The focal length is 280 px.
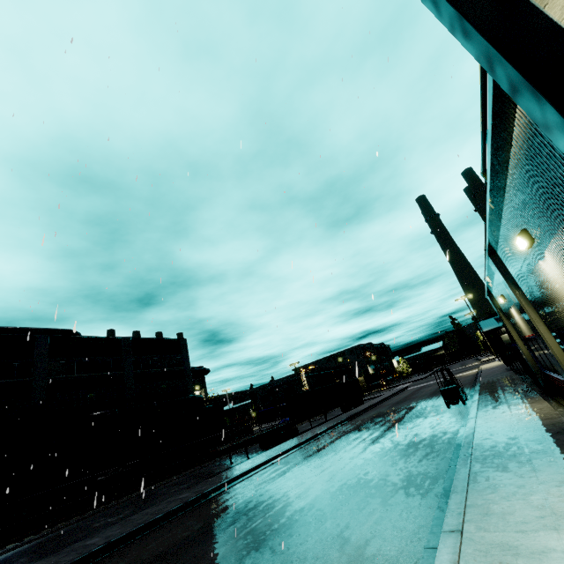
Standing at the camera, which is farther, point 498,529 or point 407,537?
point 407,537

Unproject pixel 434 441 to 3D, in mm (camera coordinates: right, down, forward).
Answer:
(6087, 6368, 11227)

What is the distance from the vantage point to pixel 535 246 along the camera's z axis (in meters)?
5.03

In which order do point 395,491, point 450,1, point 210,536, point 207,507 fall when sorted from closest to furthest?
point 450,1 < point 395,491 < point 210,536 < point 207,507

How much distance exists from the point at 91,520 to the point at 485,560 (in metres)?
21.0

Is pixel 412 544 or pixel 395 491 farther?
pixel 395 491

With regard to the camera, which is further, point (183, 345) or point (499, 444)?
point (183, 345)

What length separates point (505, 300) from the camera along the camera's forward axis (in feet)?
37.2

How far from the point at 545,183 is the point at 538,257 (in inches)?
90.6

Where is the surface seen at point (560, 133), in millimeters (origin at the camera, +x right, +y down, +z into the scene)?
(1074, -573, 1089)

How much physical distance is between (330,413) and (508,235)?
4165 cm

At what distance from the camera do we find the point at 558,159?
300 cm

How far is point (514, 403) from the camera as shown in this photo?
12.4 metres

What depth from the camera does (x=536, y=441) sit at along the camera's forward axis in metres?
7.36

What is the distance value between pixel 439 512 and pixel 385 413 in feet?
66.2

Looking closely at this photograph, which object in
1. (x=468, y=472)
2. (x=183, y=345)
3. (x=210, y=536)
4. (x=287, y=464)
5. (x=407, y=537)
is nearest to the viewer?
(x=407, y=537)

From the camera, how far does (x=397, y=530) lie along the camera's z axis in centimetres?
576

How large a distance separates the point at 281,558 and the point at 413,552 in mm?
2833

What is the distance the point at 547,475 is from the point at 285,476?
10369 millimetres

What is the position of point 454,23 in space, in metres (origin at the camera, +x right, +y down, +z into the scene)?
(0.85, -1.28, 1.40)

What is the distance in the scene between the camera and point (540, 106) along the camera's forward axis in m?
1.11

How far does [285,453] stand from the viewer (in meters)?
18.5

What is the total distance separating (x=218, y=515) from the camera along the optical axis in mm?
10219
